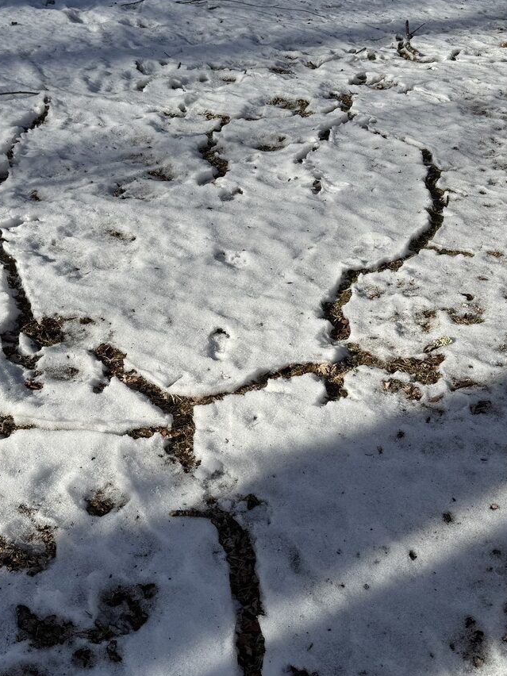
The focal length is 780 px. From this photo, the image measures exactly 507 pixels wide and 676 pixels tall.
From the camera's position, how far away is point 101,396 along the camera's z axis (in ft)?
7.54

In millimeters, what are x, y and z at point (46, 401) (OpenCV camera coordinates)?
(-609, 188, 2260)

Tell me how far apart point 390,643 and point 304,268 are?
147cm

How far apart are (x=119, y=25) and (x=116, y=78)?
78 cm

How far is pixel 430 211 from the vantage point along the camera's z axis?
3.21 m

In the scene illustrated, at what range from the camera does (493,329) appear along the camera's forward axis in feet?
8.44

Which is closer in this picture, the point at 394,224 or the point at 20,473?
the point at 20,473

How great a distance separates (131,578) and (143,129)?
253cm

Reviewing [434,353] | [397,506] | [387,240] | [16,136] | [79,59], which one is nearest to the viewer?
[397,506]

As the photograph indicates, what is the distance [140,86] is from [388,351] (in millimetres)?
2455

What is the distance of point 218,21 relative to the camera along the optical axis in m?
5.04

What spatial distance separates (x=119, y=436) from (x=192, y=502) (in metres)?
0.31

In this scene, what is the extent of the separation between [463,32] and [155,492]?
14.1 ft

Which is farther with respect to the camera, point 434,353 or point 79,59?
point 79,59

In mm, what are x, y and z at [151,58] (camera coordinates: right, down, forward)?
(-590, -1609, 4543)

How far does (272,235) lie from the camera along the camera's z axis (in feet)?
9.93

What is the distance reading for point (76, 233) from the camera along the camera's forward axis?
299cm

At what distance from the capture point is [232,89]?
425 centimetres

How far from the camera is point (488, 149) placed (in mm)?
3712

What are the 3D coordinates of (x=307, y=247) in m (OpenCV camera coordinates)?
(0.20, -0.34, 2.97)

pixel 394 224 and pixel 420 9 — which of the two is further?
pixel 420 9

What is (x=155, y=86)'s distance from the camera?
424 centimetres

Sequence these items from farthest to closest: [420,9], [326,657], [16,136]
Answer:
[420,9] → [16,136] → [326,657]
